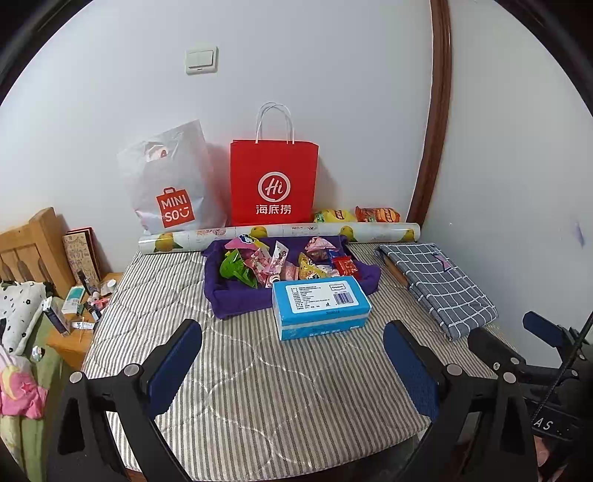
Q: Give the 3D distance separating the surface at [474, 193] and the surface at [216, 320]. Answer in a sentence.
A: They're about 80.8 centimeters apart.
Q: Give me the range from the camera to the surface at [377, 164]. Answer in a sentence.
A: Its depth is about 70.4 centimeters.
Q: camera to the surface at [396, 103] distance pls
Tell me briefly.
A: Around 57.7 centimeters.
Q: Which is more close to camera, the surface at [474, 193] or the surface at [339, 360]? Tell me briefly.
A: The surface at [339, 360].
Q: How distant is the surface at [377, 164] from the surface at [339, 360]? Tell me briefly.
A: Around 65.3 centimeters, point to point.
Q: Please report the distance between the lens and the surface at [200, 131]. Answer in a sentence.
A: It's 46.3 centimeters away.
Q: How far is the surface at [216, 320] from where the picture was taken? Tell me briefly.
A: 38.4 centimeters.
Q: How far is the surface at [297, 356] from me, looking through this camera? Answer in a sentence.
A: I'd say 33.3 centimeters.
